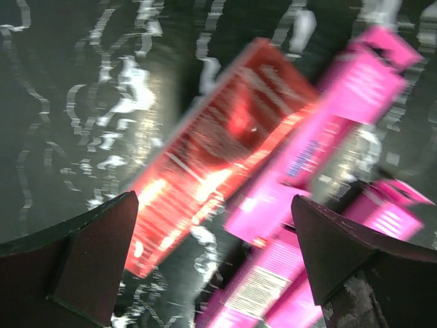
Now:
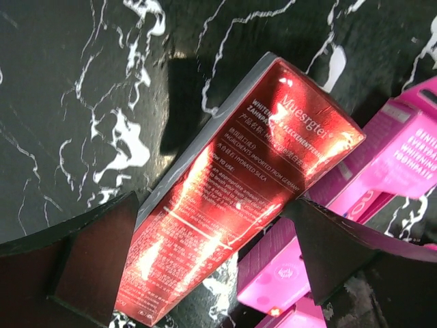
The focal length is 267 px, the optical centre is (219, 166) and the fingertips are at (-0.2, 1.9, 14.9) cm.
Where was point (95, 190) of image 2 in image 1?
[98, 133]
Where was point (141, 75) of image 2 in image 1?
[150, 26]
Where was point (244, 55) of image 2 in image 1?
[239, 14]
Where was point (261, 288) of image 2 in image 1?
[247, 217]
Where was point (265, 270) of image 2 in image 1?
[250, 197]
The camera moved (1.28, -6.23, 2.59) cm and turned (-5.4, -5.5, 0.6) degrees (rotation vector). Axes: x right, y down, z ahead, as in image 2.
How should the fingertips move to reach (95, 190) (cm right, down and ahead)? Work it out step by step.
Same point in image 1: (98, 133)
Lens distortion: small
Without the rotation = (98, 133) rotated by (5.4, 5.5, -0.6) degrees = (126, 110)
Parallax in y = 110 − 190 = -80 px
Pixels from centre = 110 − 166 = -56 px
Depth = (focal length × move down − pixels from centre × move ahead) ÷ parallax = (267 × (-6.23) − (-56) × 2.59) ÷ (-80) = (-1663.41 − (-145.04)) ÷ (-80) = -1518.37 ÷ (-80) = 19.0 cm
Right of the camera = (x − centre x) × depth ÷ focal length = (95 − 219) × 19.0 ÷ 267 = -8.8 cm
Down from the camera = (y − centre y) × depth ÷ focal length = (190 − 166) × 19.0 ÷ 267 = 1.7 cm
Offset = (right, down, depth) − fingertips = (-8.8, 1.7, 19.0) − (-0.2, 1.9, 14.9) = (-8.6, -0.2, 4.1) cm
If I closed now, would that point be between the fingertips? no
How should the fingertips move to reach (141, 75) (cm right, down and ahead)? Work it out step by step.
Same point in image 1: (150, 26)
Lens distortion: small
Without the rotation = (150, 26) rotated by (5.4, 5.5, -0.6) degrees = (172, -4)
Parallax in y = -4 − 75 = -79 px
Pixels from centre = -4 − 166 = -170 px
Depth = (focal length × move down − pixels from centre × move ahead) ÷ parallax = (267 × (-6.23) − (-170) × 2.59) ÷ (-79) = (-1663.41 − (-440.3)) ÷ (-79) = -1223.11 ÷ (-79) = 15.5 cm
Right of the camera = (x − centre x) × depth ÷ focal length = (141 − 219) × 15.5 ÷ 267 = -4.5 cm
Down from the camera = (y − centre y) × depth ÷ focal length = (75 − 166) × 15.5 ÷ 267 = -5.3 cm
Offset = (right, down, depth) − fingertips = (-4.5, -5.3, 15.5) − (-0.2, 1.9, 14.9) = (-4.3, -7.2, 0.6) cm
If I closed now, would that point be between the fingertips? no
